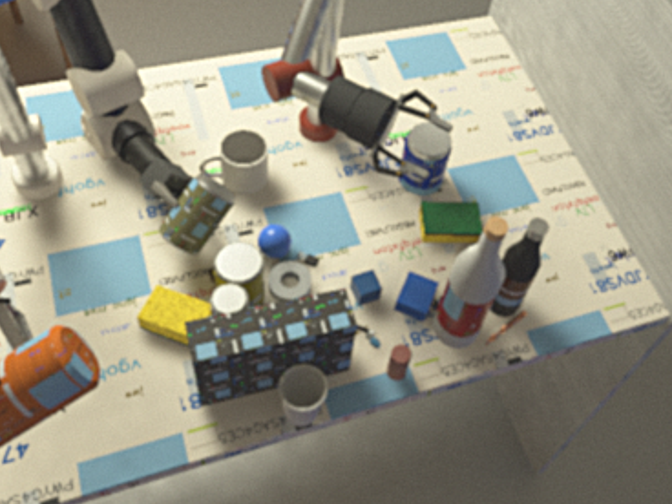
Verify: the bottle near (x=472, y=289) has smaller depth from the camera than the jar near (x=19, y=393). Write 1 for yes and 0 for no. 0
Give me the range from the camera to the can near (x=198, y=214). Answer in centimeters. Around 123 centimeters.
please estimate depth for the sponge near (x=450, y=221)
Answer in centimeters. Around 136 centimeters.
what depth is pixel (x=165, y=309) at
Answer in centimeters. Around 124 centimeters.
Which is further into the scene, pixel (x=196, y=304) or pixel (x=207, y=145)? Pixel (x=207, y=145).
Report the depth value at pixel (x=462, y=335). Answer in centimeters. Around 123 centimeters.
